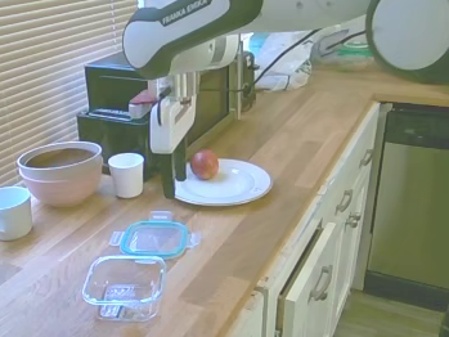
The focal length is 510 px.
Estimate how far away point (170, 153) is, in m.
0.849
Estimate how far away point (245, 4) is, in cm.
55.8
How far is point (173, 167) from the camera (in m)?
0.869
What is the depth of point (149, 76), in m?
0.716
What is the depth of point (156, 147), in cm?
81.4
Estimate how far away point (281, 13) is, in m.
0.556
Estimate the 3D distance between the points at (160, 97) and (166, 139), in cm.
6.7
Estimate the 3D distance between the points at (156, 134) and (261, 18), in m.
0.285
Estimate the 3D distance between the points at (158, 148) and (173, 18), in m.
0.229
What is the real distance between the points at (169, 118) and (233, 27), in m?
0.234
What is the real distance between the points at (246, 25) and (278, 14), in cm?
3.8
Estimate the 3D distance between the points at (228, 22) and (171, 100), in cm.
26.2
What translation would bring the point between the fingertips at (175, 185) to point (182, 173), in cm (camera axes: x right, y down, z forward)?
1.4, -2.5, 3.0
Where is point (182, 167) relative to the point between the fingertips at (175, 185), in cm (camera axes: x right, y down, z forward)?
1.4, -3.5, 2.6
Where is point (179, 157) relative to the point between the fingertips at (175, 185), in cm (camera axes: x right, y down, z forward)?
0.8, -5.4, 1.9
